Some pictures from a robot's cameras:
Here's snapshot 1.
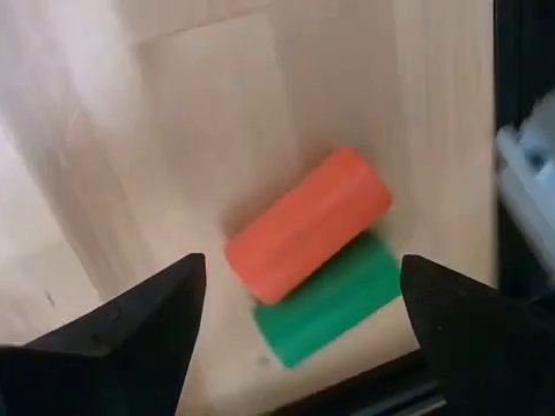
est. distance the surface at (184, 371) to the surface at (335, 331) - 0.075 metres
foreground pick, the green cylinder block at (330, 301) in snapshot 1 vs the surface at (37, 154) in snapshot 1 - The surface at (37, 154) in snapshot 1
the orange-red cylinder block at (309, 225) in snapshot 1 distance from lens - 0.126 metres
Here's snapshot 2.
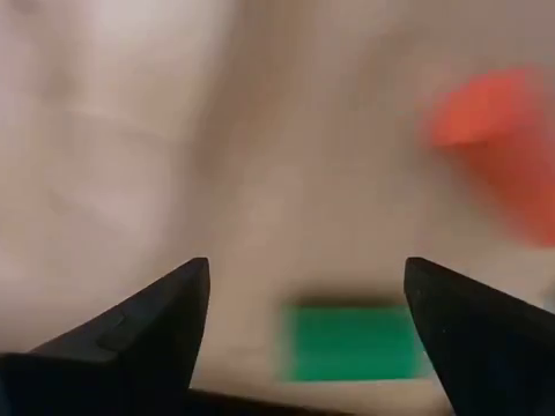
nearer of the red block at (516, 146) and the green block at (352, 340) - The red block
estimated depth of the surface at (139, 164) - 0.123 metres
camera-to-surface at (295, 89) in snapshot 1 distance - 0.134 metres
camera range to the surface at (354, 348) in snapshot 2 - 0.148 metres
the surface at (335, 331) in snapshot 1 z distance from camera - 0.147 metres
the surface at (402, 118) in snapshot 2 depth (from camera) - 0.121 metres
